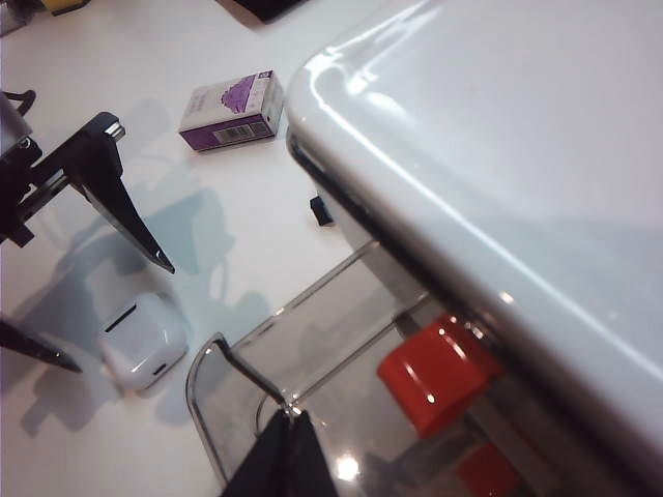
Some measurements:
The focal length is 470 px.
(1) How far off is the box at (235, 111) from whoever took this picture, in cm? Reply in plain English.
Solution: Its depth is about 35.8 cm.
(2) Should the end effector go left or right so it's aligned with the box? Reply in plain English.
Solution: For the box, it's left.
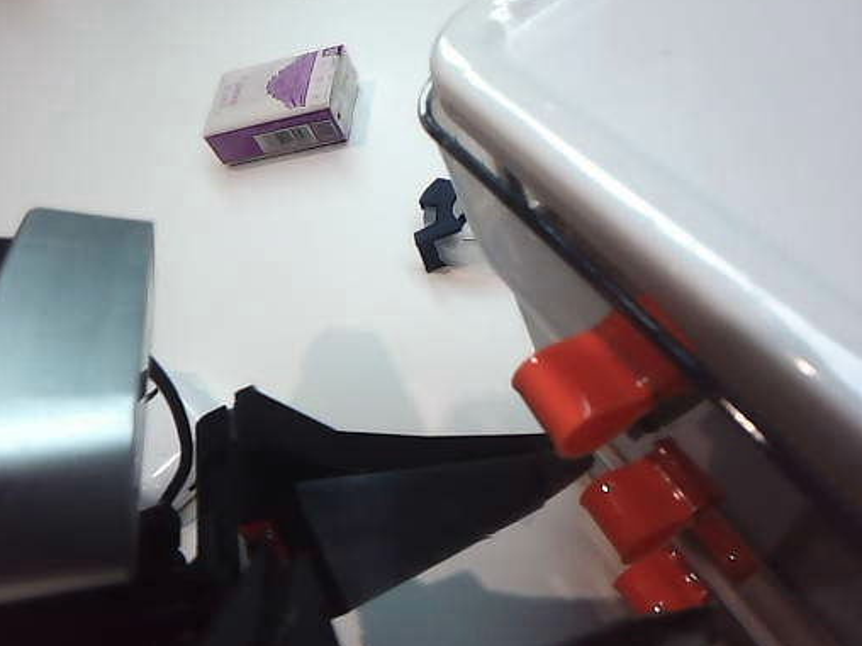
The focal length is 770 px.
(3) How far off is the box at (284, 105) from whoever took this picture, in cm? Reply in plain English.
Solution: Its depth is about 39.5 cm.
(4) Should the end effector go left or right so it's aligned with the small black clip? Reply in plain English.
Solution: For the small black clip, it's right.
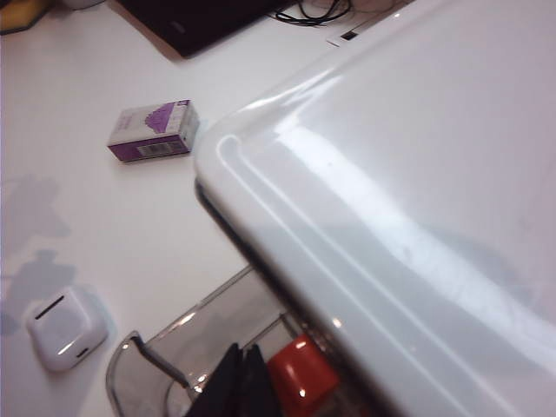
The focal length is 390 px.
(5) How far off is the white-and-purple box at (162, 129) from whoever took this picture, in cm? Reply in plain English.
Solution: Its depth is about 36.6 cm.
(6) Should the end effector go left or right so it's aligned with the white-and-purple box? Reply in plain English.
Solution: For the white-and-purple box, it's left.
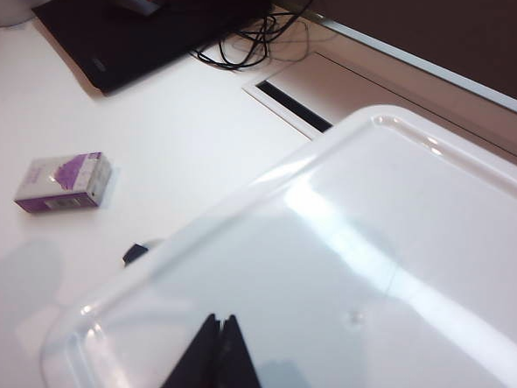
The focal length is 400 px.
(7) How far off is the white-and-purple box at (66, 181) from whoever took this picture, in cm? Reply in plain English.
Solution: Its depth is about 37.6 cm.
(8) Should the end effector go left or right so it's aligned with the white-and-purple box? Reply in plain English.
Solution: For the white-and-purple box, it's left.
